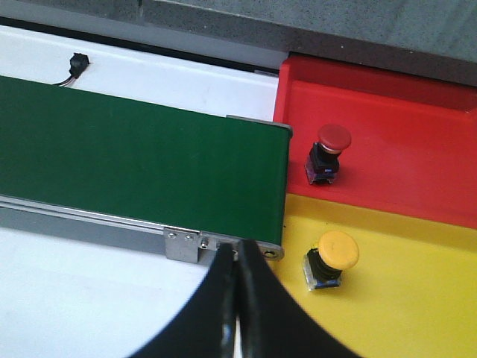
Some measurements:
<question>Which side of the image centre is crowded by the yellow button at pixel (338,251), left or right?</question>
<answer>right</answer>
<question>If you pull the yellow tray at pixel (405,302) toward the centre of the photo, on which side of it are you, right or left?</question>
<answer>left</answer>
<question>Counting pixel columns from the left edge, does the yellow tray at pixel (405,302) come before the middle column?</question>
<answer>no</answer>
